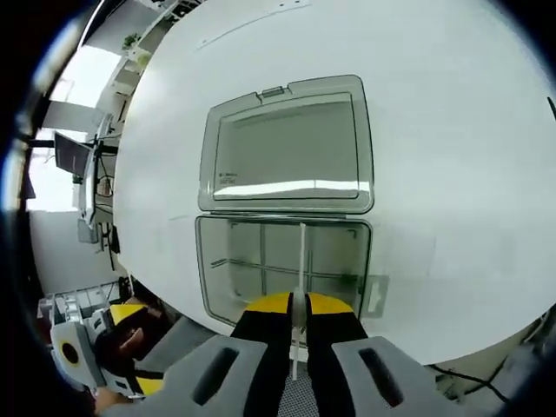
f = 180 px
Let me know the depth of the spot at pixel column 413, row 125.
[A] 136 millimeters [B] 265 millimeters
[A] 136 millimeters
please estimate depth for the spot at pixel column 406, row 251
[A] 36 millimeters [B] 144 millimeters [C] 287 millimeters [D] 72 millimeters
[B] 144 millimeters
The spot at pixel column 238, row 290 or the spot at pixel column 380, row 79: which one is farther away from the camera?
[A] the spot at pixel column 380, row 79 [B] the spot at pixel column 238, row 290
[B] the spot at pixel column 238, row 290
am i right that the spot at pixel column 226, row 320 is further from camera than the spot at pixel column 417, row 121
[A] No [B] Yes
[B] Yes
I'm checking: the spot at pixel column 268, row 211 further than 300 millimeters from the camera?
[A] Yes [B] No
[B] No
